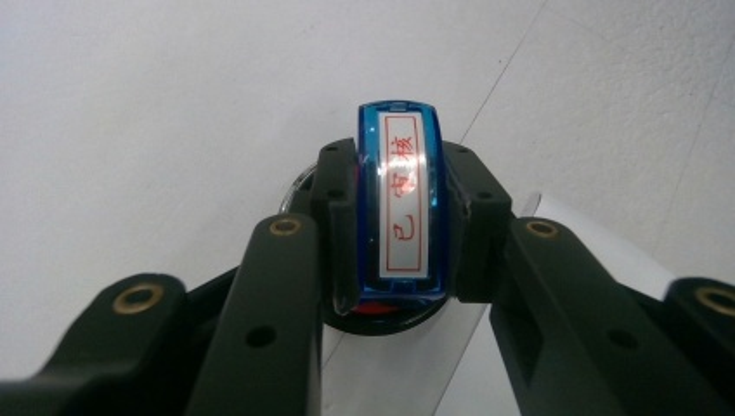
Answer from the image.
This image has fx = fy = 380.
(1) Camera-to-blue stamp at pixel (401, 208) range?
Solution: 4 inches
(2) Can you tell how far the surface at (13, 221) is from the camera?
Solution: 5 inches
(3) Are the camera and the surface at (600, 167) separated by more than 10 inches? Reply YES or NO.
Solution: NO
